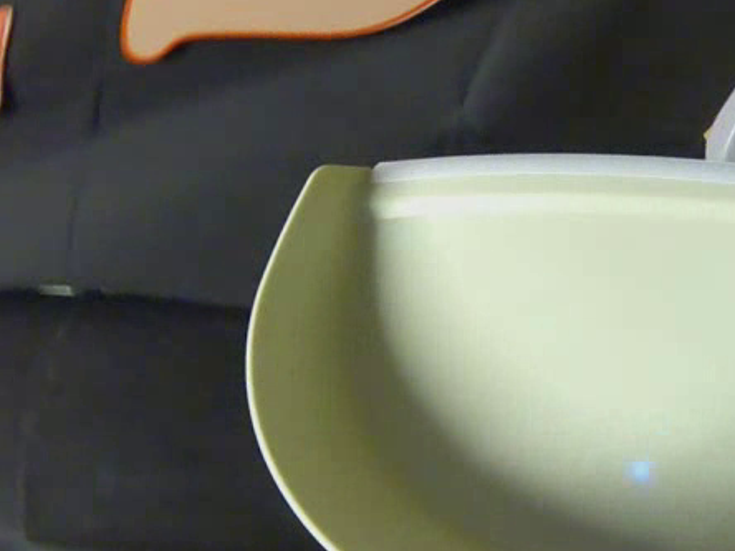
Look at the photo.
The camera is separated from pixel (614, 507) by 11.2 cm.
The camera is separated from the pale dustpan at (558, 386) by 13.2 cm.
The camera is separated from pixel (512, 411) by 13.5 cm.
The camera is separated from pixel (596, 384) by 12.7 cm.
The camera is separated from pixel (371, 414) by 14.7 cm.
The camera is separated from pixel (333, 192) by 17.1 cm.
